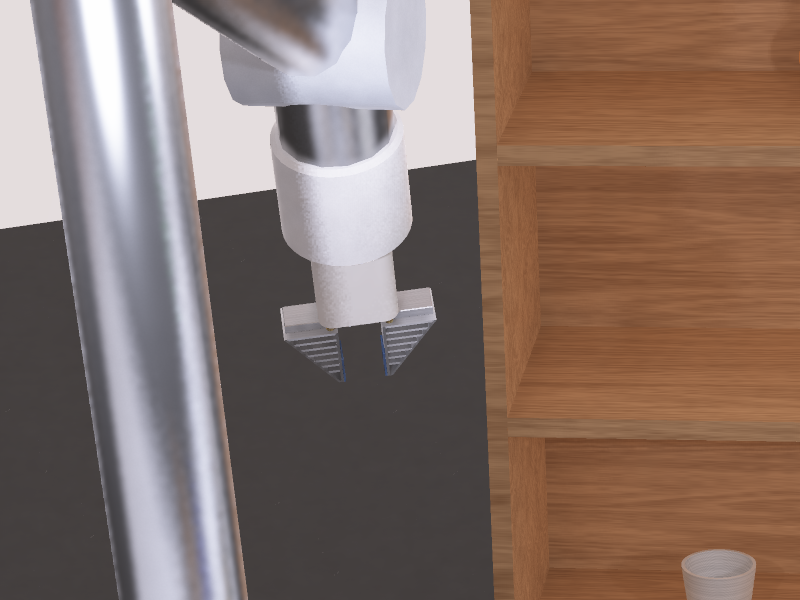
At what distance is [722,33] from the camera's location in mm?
2957

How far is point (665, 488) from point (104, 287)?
164.0 cm

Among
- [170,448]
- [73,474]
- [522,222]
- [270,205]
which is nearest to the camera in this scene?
[170,448]

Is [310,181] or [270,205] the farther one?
[270,205]

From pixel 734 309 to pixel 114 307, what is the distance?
5.161 feet

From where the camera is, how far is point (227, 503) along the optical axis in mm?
1602

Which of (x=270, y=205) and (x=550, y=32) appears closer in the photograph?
(x=550, y=32)

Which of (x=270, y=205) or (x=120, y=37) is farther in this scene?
(x=270, y=205)

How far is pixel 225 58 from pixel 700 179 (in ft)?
4.302

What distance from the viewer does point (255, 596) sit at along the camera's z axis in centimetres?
437.6

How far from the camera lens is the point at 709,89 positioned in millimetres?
2912

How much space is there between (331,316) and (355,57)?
0.689 feet

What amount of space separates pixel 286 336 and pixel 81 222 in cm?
39.6

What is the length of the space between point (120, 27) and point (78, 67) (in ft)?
0.089

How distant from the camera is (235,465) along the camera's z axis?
15.823 feet

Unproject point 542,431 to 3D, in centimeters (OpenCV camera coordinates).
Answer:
(12.4, 11.4, 285.6)

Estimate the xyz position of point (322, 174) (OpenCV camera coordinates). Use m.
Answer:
(-0.042, -0.068, 1.793)

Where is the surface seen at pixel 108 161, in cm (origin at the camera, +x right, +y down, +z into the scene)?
(-13.3, -6.3, 149.7)

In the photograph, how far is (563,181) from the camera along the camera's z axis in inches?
119.20

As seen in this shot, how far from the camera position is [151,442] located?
1564 millimetres

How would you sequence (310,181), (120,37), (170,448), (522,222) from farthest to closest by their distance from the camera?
(522,222) > (310,181) > (170,448) > (120,37)

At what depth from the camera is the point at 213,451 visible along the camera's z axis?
1.582m

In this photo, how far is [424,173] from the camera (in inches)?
243.02
